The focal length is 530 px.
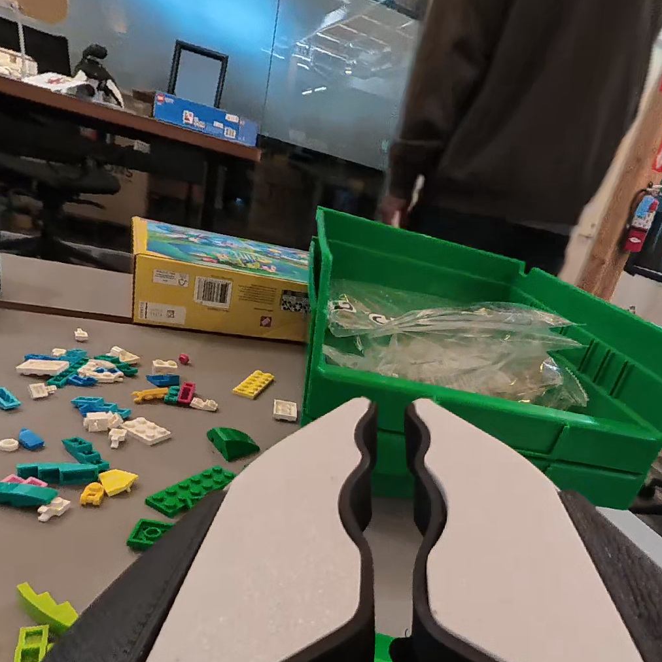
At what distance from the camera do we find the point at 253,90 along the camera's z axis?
12.760 ft

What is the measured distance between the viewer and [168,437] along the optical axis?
31.5cm

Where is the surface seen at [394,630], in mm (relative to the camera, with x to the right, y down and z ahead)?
(26, 127, 199)

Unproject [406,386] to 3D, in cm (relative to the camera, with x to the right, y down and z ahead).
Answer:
(3.8, 3.0, 26.0)

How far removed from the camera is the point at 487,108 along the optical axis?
3.034 ft

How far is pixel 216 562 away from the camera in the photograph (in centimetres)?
7.8

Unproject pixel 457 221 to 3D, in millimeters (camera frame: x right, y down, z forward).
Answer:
(234, -182, 987)

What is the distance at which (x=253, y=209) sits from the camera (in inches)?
161.93

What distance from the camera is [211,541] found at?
82 millimetres

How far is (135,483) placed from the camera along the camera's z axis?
0.882 feet

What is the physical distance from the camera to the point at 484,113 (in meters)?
0.927

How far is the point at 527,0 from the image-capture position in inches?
34.88
